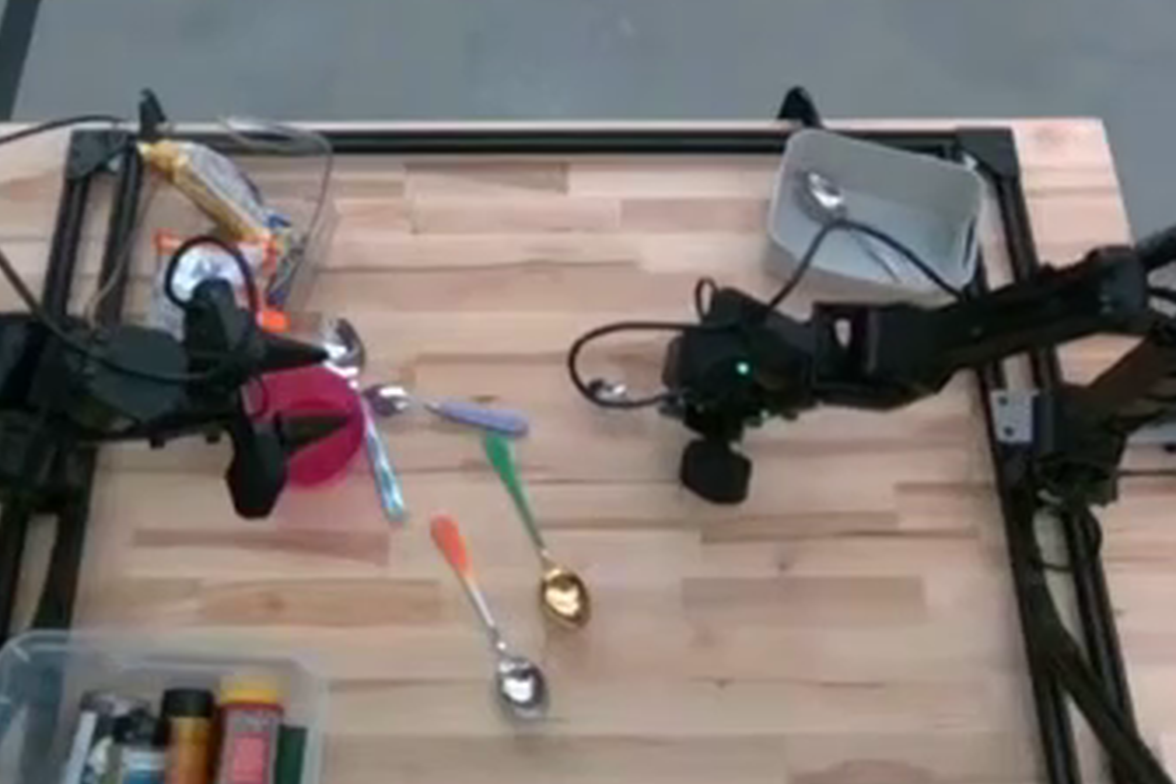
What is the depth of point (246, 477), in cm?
77.2
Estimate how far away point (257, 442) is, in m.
0.776
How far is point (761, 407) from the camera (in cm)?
93.3
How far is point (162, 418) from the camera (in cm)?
77.6
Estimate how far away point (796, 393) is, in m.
0.898
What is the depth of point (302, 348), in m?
0.875
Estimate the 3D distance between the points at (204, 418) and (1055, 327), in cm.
58.3
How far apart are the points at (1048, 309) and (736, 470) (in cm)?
30.8
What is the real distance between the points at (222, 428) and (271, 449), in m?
0.056
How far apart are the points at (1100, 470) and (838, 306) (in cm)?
25.7
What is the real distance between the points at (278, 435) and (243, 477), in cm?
3.7
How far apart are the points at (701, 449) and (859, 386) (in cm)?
15.9
